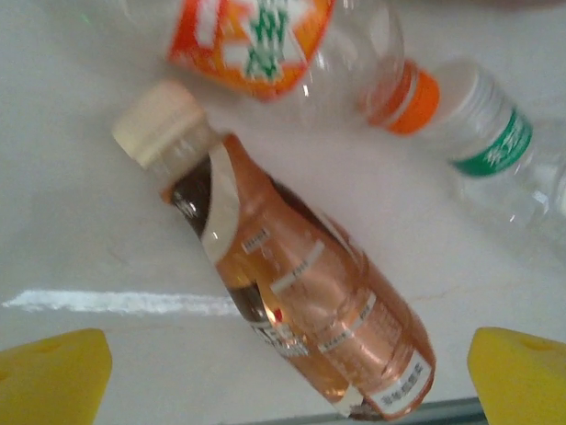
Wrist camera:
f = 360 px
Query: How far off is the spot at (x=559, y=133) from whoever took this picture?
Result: 0.185 m
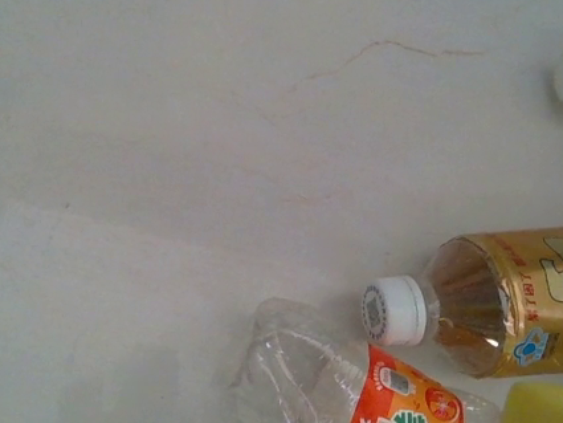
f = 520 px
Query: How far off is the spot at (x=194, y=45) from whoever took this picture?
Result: 0.286 m
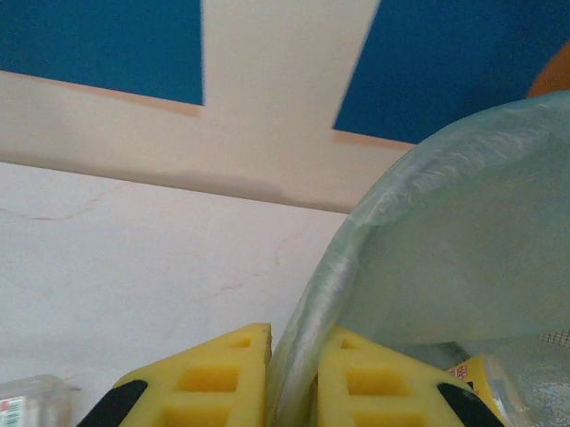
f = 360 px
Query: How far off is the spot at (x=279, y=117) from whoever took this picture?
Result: 0.345 m
